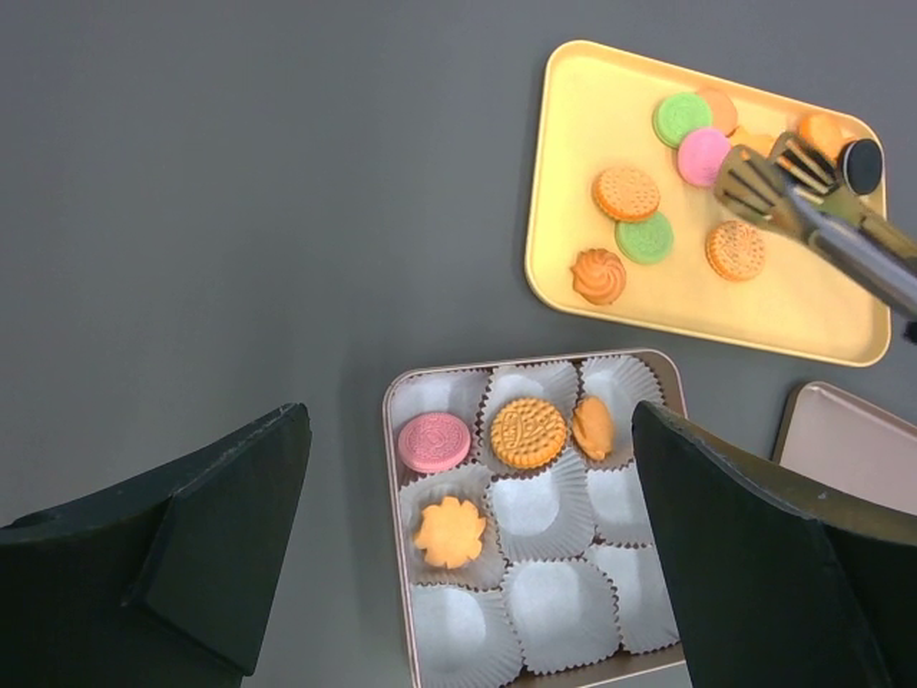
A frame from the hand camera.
Question: If tape were laid horizontally from the left edge of the picture, which would it reach only using more tape, the green cookie located at [645, 237] or the pink cookie located at [433, 442]?
Answer: the green cookie

Question: If an outpainting tool extended the scene outward past the pink cookie located at [433, 442], away from the green cookie located at [645, 237], which border would grow, right or left?
Answer: left

